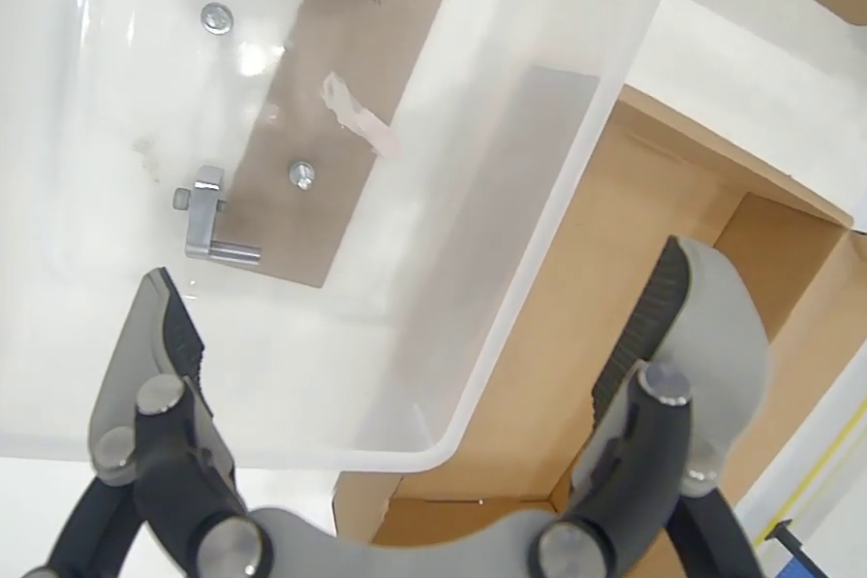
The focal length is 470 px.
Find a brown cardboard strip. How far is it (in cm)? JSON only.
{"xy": [368, 38], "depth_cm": 21.3}
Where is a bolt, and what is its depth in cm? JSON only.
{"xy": [218, 19], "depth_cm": 19.1}
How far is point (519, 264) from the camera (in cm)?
16.8
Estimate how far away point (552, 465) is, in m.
0.39
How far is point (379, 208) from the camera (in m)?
0.25
